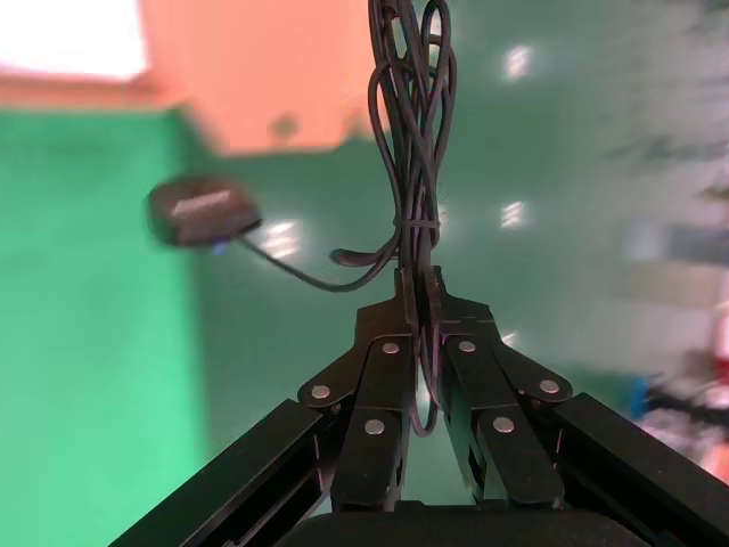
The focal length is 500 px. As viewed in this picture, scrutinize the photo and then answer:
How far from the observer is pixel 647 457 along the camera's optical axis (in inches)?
3.15

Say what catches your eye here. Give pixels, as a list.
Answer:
- mouse cord (410, 148)

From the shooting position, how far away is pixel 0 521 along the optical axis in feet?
1.258

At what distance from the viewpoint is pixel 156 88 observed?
1.384 feet

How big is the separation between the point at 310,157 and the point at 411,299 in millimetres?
430

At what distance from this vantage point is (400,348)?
11.7 cm

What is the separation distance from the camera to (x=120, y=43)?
0.400 meters

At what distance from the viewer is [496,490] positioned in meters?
0.079

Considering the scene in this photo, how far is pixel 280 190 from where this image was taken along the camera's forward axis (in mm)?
519

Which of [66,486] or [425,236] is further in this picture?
[66,486]

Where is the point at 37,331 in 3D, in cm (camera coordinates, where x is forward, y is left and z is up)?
(38.7, 24.9, -4.4)

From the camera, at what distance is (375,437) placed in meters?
0.088

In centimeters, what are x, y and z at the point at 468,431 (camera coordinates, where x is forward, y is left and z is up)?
(9.4, -2.0, -3.0)

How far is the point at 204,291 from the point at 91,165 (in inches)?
5.67

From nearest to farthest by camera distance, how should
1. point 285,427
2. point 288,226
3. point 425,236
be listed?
point 285,427, point 425,236, point 288,226

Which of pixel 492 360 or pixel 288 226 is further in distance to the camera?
pixel 288 226

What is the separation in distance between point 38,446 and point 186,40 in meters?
0.344

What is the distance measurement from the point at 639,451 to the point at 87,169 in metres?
0.426
